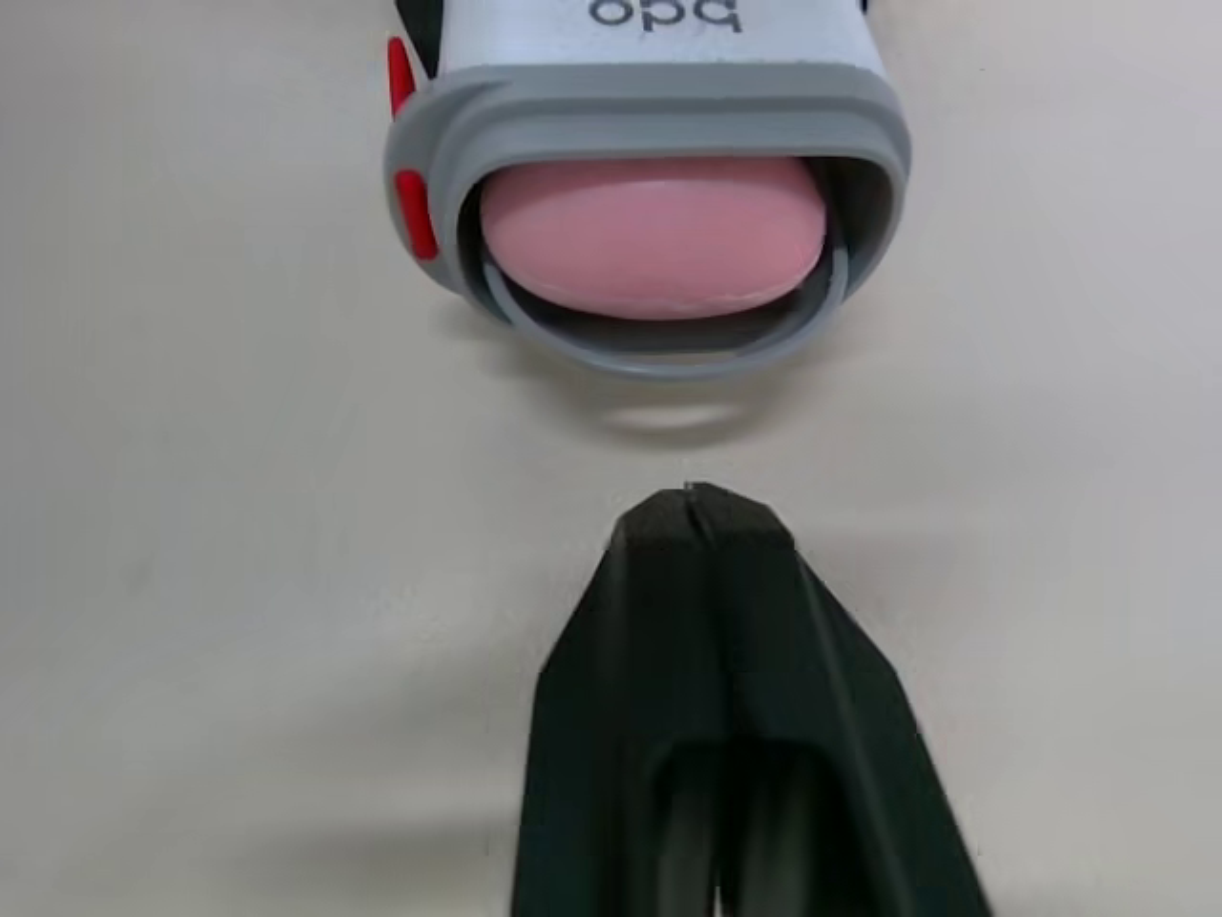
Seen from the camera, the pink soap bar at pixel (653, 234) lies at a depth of 0.087 m.
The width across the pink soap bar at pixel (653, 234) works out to 0.019 m.
